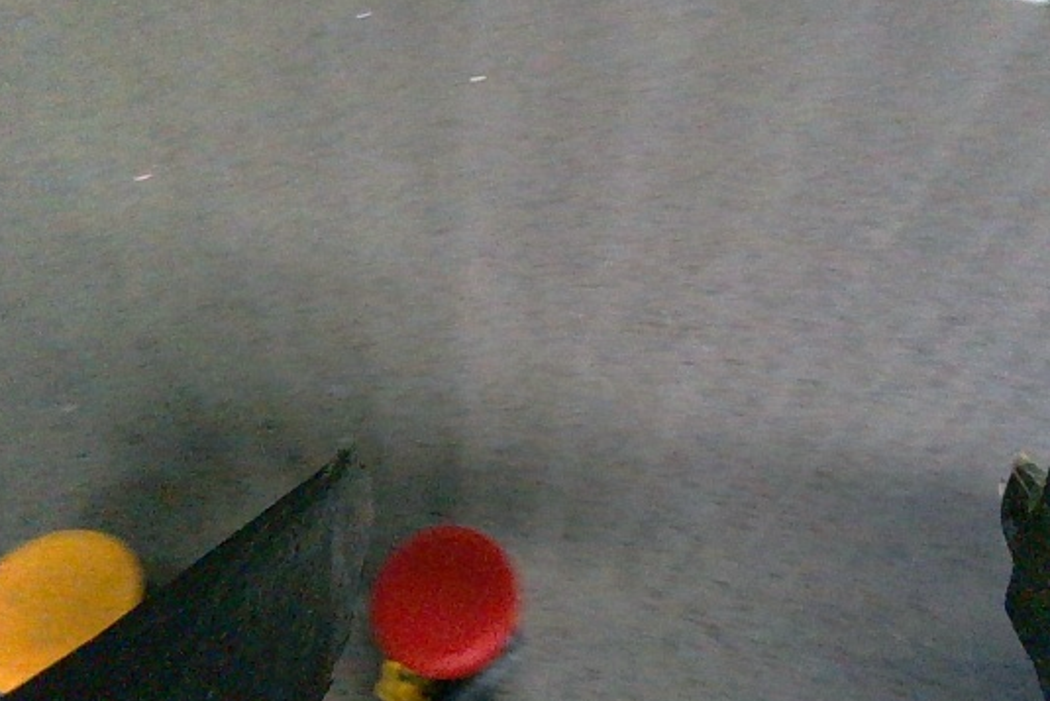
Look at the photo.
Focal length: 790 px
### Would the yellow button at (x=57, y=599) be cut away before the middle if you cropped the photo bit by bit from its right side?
No.

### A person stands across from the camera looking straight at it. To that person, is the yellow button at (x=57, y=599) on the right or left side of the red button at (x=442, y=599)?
Right.

